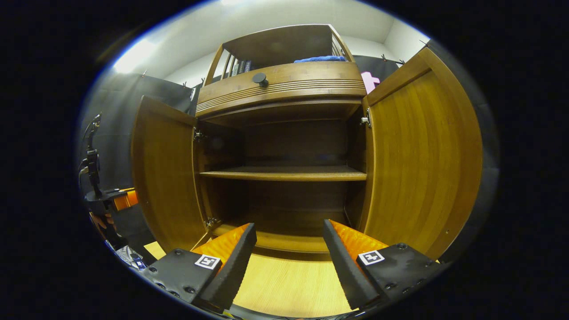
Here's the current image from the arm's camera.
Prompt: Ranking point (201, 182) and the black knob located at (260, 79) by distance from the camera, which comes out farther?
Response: point (201, 182)

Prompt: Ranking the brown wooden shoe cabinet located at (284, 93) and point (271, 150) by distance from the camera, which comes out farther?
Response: point (271, 150)

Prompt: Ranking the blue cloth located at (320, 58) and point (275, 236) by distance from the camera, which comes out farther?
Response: point (275, 236)

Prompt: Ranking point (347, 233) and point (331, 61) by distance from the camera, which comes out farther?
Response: point (331, 61)

